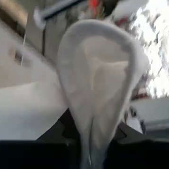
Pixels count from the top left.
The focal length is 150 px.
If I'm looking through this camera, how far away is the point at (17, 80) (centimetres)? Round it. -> Close to 44 cm.
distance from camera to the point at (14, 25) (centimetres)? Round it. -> 62 cm, roughly.
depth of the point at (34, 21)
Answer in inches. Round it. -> Roughly 88 in from the viewpoint.
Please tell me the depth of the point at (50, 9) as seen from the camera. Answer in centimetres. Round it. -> Estimated at 231 cm.
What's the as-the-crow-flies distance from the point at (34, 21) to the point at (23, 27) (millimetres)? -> They're about 1761 mm apart.
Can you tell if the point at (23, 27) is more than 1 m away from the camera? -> no
